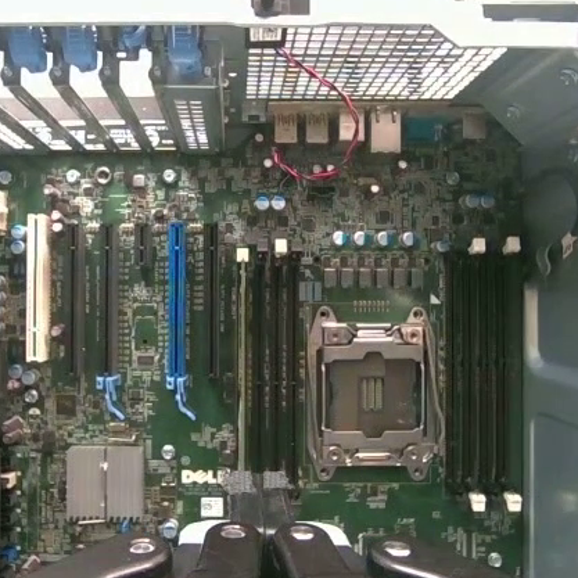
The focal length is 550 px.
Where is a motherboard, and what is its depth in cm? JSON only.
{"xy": [225, 326], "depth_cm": 33.1}
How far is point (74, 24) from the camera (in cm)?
18.4
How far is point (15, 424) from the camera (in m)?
0.33
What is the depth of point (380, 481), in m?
0.33
